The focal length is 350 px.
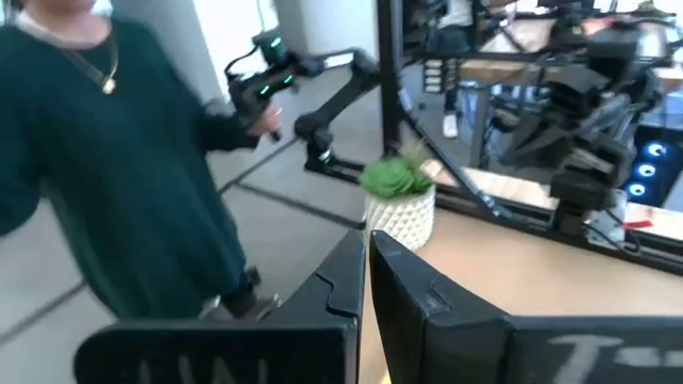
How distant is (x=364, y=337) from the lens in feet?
1.821

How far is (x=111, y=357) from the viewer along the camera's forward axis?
0.110 ft

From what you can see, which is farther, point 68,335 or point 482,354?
point 68,335

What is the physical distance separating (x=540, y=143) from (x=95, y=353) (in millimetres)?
491

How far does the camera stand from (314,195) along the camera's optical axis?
2657 mm

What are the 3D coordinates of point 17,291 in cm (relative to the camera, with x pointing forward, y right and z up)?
(218.6, -205.8, -64.5)

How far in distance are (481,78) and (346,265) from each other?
1.801m

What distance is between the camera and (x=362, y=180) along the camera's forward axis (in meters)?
0.664

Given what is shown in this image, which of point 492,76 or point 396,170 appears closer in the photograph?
point 396,170

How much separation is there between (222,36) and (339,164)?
3495mm

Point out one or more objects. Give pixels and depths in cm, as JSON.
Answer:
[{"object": "green plant", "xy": [400, 192], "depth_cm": 63.5}]

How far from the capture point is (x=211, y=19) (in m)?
3.680

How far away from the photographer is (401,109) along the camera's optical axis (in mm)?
718

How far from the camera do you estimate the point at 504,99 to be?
0.494 m

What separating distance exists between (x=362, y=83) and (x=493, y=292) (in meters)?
0.666

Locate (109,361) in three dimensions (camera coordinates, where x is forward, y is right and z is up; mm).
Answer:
(34, -23, -17)

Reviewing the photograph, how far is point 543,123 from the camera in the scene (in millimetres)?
439

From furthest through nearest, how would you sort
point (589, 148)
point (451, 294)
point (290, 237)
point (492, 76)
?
point (290, 237)
point (492, 76)
point (589, 148)
point (451, 294)
